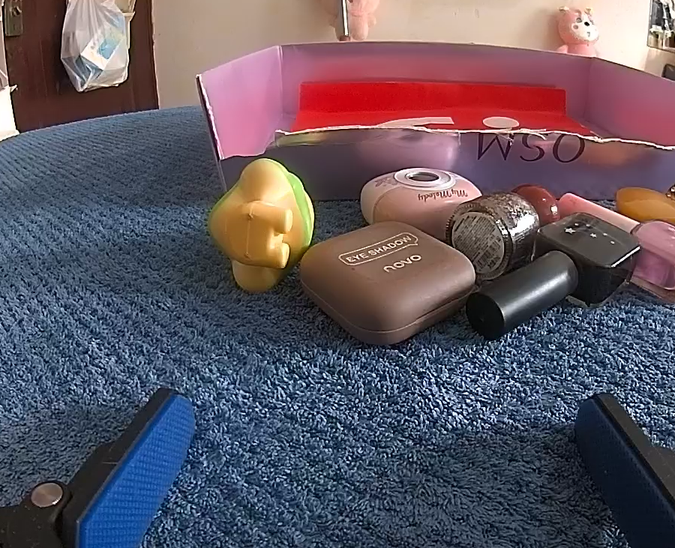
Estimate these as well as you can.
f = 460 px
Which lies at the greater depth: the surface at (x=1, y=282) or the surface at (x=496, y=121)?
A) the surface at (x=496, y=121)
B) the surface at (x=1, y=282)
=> A
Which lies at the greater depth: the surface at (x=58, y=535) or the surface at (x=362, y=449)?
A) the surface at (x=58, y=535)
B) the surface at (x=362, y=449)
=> B
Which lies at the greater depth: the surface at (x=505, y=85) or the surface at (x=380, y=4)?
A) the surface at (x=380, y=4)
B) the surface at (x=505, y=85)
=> A
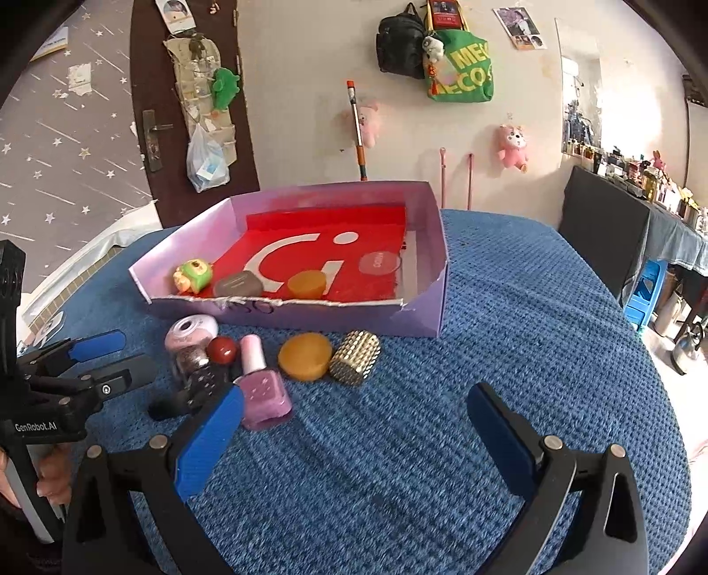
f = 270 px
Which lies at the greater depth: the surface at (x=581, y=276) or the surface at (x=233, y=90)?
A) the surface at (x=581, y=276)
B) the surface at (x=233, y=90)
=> B
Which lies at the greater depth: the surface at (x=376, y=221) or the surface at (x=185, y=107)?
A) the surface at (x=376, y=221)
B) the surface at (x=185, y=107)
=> B
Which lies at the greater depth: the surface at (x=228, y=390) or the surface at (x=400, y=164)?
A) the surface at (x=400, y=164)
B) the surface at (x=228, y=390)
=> A
